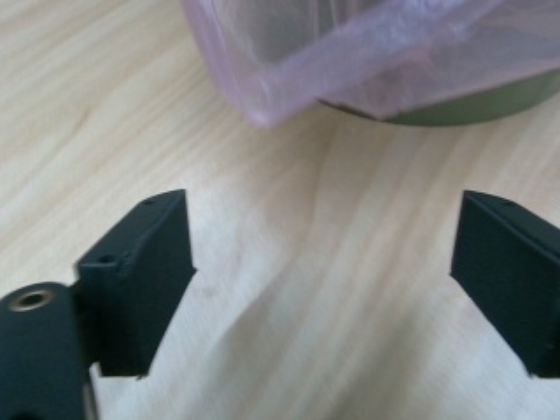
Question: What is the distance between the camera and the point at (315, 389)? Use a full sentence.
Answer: Along the camera's viewing axis, the point at (315, 389) is 4.4 in out.

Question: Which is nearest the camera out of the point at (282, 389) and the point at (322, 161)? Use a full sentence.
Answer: Of the point at (282, 389) and the point at (322, 161), the lower depth value goes to the point at (282, 389).

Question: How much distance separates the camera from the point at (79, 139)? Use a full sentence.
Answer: Seen from the camera, the point at (79, 139) lies at a depth of 6.6 in.

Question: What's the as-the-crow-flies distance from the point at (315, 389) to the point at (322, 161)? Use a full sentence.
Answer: Measured point to point, the point at (315, 389) and the point at (322, 161) are 3.2 in apart.

